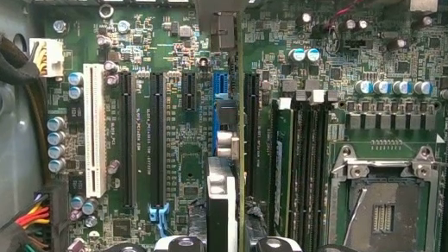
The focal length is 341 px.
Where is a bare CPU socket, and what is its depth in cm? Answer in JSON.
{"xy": [384, 206], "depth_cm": 23.6}
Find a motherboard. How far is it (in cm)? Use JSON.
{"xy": [164, 150], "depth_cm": 22.8}
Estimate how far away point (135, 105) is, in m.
0.225
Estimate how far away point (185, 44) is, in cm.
22.4
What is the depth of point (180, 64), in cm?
22.6
